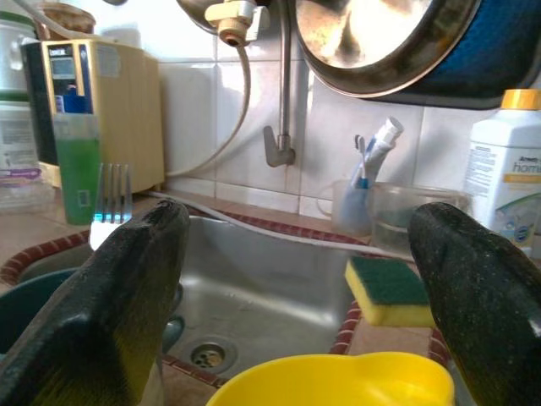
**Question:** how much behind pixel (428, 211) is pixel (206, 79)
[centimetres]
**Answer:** 59.5 centimetres

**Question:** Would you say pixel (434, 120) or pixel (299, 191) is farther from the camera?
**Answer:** pixel (299, 191)

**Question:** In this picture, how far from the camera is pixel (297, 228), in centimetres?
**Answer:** 57.8 centimetres

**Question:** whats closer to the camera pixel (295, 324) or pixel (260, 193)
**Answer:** pixel (295, 324)

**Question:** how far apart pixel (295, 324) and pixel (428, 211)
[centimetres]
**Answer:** 51.4 centimetres

